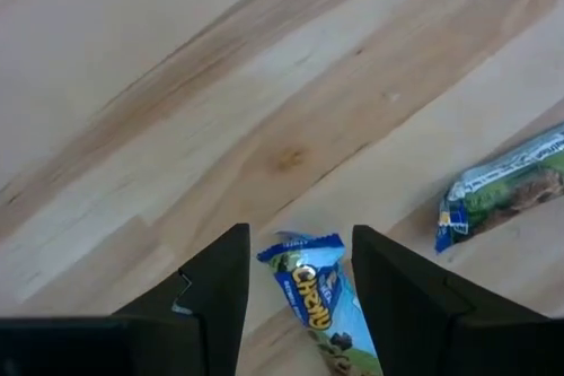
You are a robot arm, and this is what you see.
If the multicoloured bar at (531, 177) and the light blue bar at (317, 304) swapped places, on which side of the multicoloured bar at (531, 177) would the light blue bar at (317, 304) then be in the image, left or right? right
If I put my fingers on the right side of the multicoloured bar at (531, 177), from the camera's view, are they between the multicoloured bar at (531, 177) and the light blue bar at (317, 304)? no
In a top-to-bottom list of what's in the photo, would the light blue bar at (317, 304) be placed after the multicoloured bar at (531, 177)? yes
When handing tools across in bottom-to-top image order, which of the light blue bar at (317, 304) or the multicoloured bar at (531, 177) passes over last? the multicoloured bar
